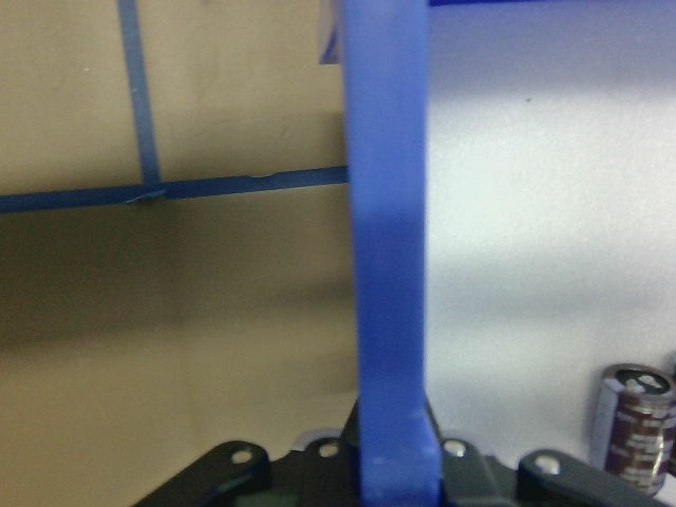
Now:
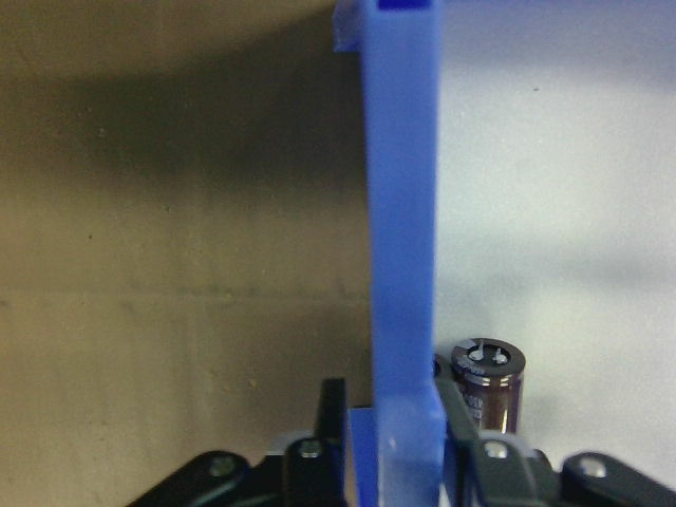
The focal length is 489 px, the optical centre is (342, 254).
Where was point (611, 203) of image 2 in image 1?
out of view
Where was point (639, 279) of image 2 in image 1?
out of view
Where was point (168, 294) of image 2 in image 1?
hidden
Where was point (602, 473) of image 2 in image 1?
on the gripper
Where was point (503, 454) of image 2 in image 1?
on the gripper
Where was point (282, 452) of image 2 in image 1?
on the gripper
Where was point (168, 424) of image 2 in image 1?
out of view
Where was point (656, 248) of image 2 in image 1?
out of view
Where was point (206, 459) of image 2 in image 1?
on the gripper
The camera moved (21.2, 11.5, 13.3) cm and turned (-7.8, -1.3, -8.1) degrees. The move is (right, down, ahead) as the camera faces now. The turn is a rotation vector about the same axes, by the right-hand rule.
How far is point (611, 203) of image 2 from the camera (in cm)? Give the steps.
Match in image 1: out of view, so can't triangulate
Depth by eye ≈ 21.9 cm
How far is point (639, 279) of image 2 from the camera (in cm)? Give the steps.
Match in image 1: out of view, so can't triangulate
Depth by eye ≈ 23.3 cm
